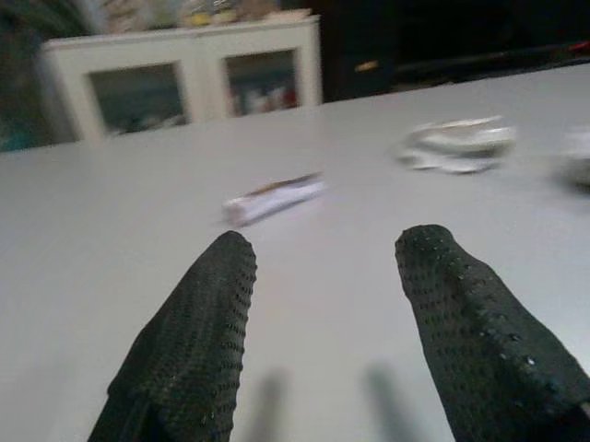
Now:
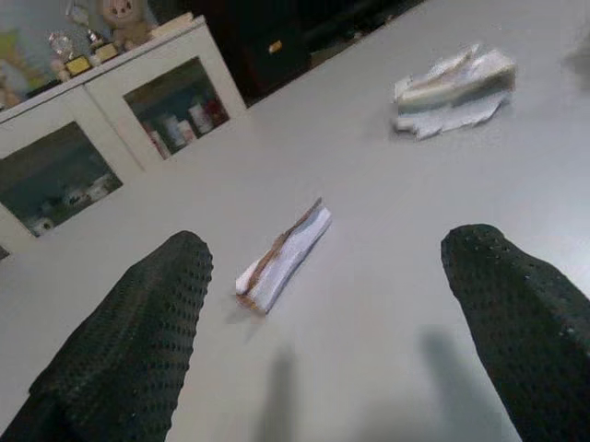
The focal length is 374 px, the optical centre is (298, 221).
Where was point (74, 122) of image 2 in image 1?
[175, 63]
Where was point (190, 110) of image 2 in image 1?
[273, 90]
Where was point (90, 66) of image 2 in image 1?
[209, 22]
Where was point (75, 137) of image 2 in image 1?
[171, 76]
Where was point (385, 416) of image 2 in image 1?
[277, 291]
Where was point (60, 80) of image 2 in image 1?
[180, 25]
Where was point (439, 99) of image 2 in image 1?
[447, 147]
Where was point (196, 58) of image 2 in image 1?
[294, 50]
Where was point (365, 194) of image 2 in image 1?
[352, 188]
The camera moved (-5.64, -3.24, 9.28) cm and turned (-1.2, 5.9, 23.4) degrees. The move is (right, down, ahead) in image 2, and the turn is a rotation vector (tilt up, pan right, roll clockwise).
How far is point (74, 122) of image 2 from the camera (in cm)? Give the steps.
In image 1: (175, 63)
Lens distortion: small
Corrected for the turn = (175, 63) rotated by (1.2, -5.9, -23.4) degrees = (72, 120)
Disparity in x = 72 − 74 = -2 px, too small to triangulate
Estimated depth ≈ 90.9 cm
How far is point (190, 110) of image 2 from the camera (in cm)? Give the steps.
In image 1: (273, 90)
Lens distortion: small
Corrected for the turn = (273, 90) rotated by (1.2, -5.9, -23.4) degrees = (181, 108)
Disparity in x = 181 − 190 = -9 px, too small to triangulate
Estimated depth ≈ 110.6 cm
